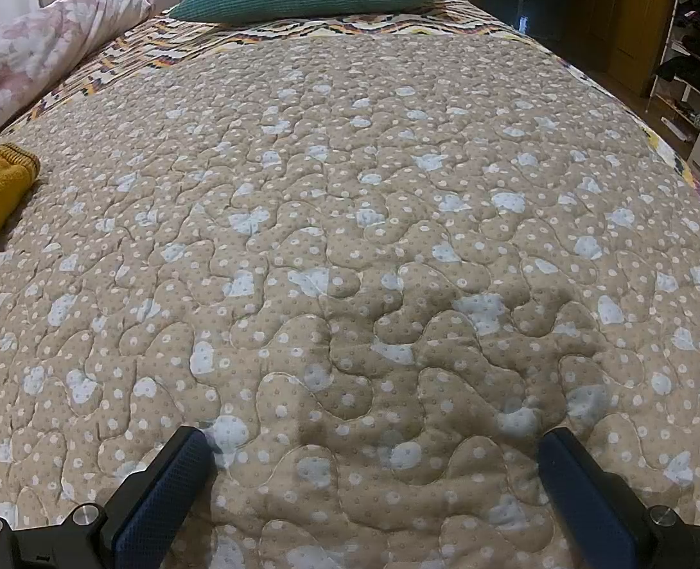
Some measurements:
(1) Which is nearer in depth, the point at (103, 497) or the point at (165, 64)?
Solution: the point at (103, 497)
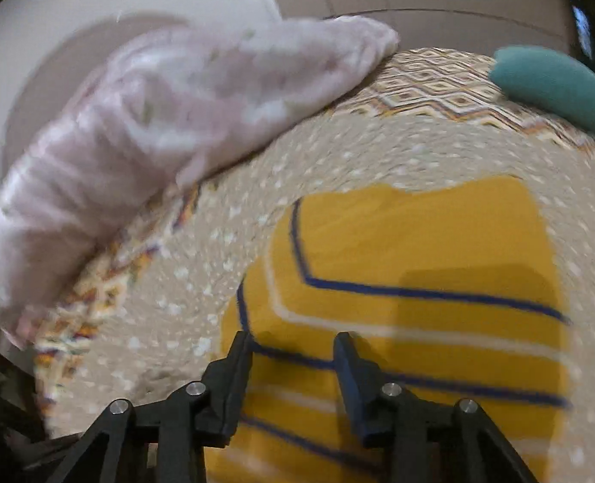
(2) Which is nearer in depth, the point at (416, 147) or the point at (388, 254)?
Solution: the point at (388, 254)
